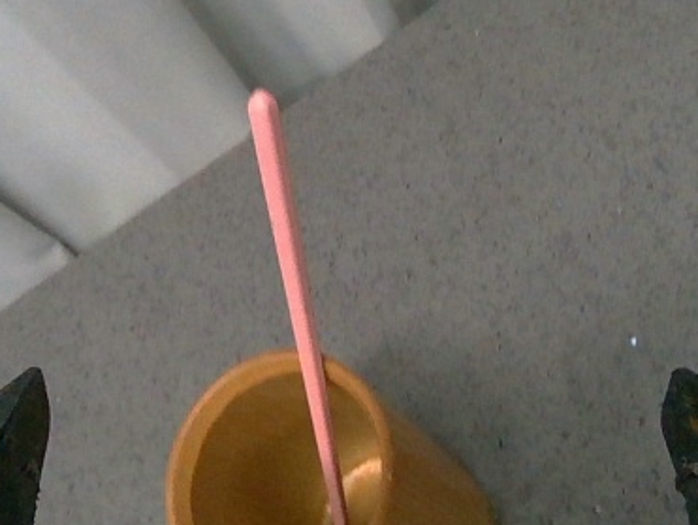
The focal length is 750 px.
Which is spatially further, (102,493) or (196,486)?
(102,493)

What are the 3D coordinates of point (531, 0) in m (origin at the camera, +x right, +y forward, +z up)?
(0.111, 0.460, 0.160)

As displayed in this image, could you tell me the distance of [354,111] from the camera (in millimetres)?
474

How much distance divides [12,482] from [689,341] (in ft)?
1.022

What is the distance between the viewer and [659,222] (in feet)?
1.199

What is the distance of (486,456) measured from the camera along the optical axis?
34.7 centimetres

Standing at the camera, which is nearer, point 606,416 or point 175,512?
point 175,512

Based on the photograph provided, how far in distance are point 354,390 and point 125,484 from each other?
0.230m

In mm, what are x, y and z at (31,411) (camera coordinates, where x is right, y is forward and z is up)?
(-39, 90, -18)

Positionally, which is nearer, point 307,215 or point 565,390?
point 565,390

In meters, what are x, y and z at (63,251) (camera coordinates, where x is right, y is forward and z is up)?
(-0.204, 0.518, 0.008)

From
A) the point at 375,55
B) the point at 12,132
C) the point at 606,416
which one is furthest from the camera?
the point at 375,55

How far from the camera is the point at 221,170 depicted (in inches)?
19.55

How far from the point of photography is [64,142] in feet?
1.506

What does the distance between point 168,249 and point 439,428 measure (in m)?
0.218

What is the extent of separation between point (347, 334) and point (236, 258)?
0.096 meters

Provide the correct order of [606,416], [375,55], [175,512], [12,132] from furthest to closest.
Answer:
1. [375,55]
2. [12,132]
3. [606,416]
4. [175,512]

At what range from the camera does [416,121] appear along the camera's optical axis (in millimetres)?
452

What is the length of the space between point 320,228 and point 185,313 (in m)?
0.098

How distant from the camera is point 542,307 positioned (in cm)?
36.9

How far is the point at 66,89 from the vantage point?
1.370ft

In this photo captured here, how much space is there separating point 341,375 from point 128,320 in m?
0.261

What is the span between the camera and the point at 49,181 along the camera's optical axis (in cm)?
48.5
